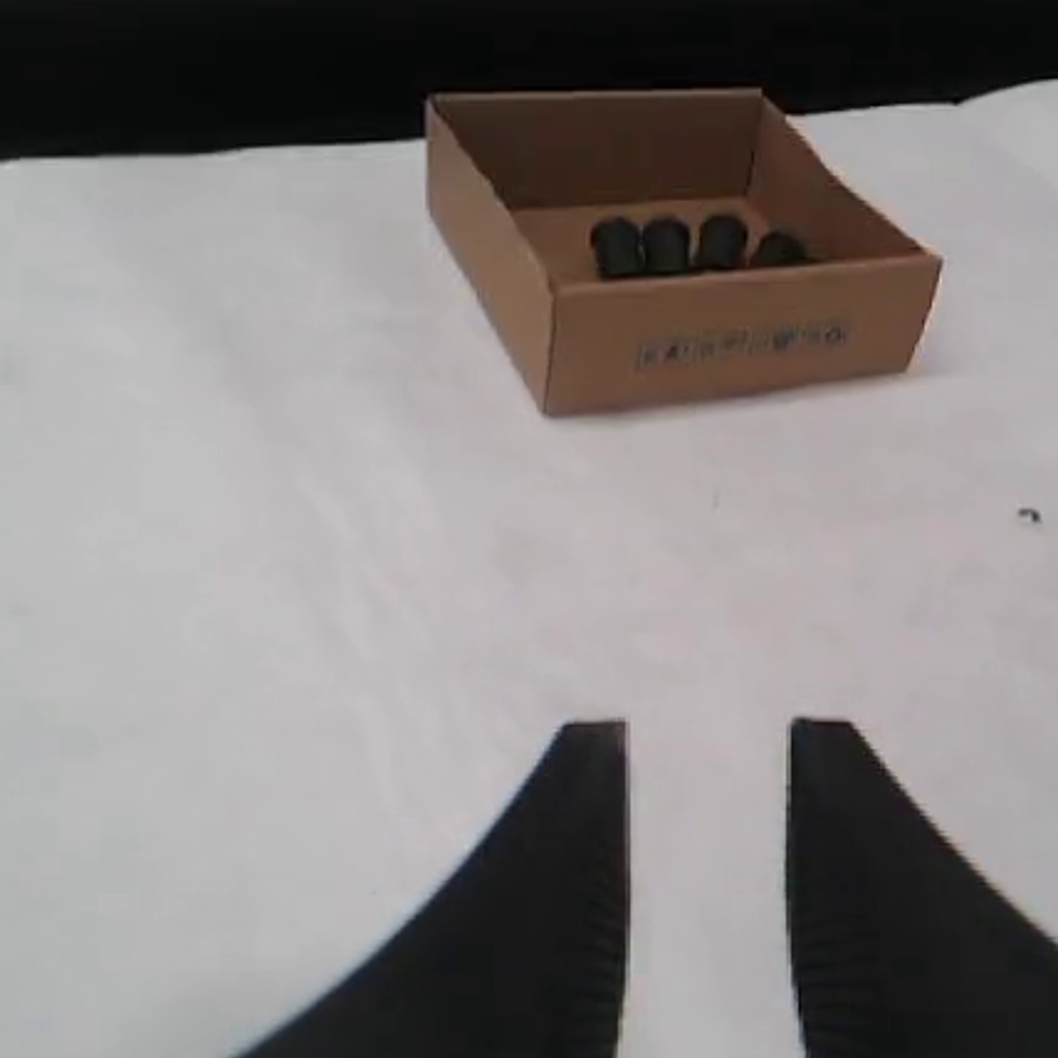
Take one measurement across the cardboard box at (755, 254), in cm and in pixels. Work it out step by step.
Real size ≈ 17.8 cm
Edge pixels: (453, 254), (930, 254)
Apparent size = 930 − 453 = 477 px
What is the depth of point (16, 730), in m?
0.292
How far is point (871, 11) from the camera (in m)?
0.675
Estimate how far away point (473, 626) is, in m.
0.337
